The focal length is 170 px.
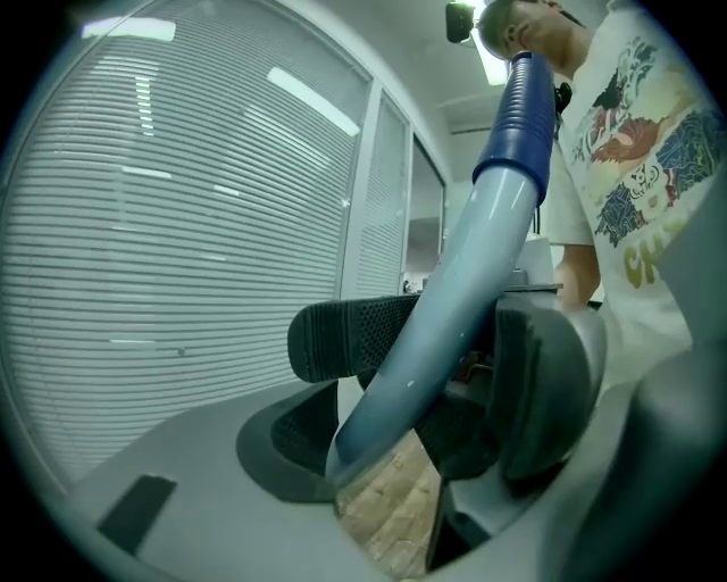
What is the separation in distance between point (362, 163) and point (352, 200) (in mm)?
238

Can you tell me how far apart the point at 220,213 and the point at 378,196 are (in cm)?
76.2

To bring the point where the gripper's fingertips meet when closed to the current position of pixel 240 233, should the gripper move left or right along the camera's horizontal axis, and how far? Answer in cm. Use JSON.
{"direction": "left", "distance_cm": 38.5}

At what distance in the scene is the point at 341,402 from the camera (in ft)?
2.591

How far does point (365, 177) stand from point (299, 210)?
419 millimetres

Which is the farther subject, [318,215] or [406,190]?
[406,190]

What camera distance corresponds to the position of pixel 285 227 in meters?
0.529

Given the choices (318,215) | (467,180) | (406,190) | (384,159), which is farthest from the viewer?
(467,180)

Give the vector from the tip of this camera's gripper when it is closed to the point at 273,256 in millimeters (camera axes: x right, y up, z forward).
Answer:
(-320, 168, 400)

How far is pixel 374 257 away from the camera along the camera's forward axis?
35.58 inches

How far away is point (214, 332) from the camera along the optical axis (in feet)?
1.255

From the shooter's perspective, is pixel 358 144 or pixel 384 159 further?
pixel 384 159

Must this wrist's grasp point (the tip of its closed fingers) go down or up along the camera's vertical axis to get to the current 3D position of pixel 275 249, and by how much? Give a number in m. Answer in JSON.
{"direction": "up", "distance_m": 0.191}

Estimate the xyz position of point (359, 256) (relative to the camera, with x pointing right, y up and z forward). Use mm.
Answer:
(-45, 167, 799)

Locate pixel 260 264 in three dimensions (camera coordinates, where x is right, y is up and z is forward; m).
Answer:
(-0.338, 0.085, 0.480)

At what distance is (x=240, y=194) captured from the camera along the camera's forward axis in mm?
396

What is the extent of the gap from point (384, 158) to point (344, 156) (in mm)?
343

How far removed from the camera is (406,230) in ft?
3.700

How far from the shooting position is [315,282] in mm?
651

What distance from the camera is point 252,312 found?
474mm

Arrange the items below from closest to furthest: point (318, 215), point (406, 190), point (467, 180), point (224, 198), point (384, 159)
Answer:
point (224, 198) < point (318, 215) < point (384, 159) < point (406, 190) < point (467, 180)

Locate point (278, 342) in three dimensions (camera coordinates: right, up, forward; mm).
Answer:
(-318, -181, 550)

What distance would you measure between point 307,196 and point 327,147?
0.878ft

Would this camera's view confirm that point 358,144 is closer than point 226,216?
No

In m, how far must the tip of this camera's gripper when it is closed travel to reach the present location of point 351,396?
0.908

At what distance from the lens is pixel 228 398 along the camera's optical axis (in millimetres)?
406

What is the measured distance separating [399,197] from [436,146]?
1265 mm
